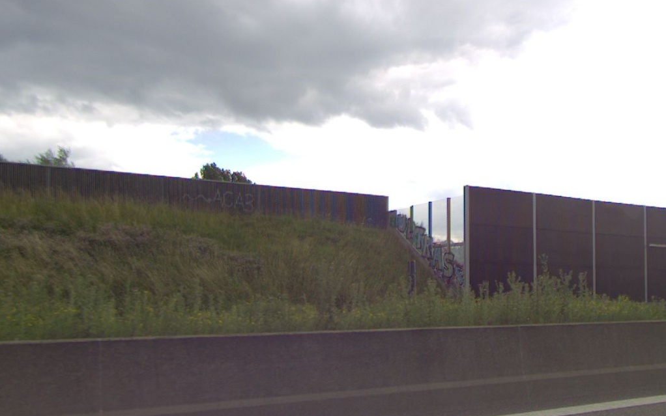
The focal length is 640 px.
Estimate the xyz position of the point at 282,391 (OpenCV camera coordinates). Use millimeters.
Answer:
(-497, 1747, 6242)

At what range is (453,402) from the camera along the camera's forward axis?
7.18 m

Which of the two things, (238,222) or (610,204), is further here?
(610,204)

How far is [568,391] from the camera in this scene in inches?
316

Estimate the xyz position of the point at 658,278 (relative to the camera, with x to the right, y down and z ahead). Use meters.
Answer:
(21.77, 4.56, 41.80)

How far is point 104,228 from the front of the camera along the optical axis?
106 feet

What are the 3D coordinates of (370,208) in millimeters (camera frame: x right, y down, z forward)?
(2621, 14, 44591)

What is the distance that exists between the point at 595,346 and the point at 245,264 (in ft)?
84.8

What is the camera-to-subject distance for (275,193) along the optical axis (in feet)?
136

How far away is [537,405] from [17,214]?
2980cm

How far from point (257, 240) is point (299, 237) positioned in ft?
8.57

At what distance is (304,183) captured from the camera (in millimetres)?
42416

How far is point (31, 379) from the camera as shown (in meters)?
5.26

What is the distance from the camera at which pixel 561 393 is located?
7783 millimetres

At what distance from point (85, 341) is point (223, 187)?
34.7 meters

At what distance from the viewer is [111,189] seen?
3659cm

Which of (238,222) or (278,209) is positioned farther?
(278,209)

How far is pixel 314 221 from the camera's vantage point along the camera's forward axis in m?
40.5

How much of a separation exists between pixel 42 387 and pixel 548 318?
6368 mm

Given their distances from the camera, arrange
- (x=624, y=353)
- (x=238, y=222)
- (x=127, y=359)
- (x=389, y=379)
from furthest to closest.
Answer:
(x=238, y=222)
(x=624, y=353)
(x=389, y=379)
(x=127, y=359)

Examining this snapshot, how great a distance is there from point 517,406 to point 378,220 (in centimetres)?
3768

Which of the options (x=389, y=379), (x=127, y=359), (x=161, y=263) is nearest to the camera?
(x=127, y=359)

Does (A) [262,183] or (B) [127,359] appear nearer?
(B) [127,359]
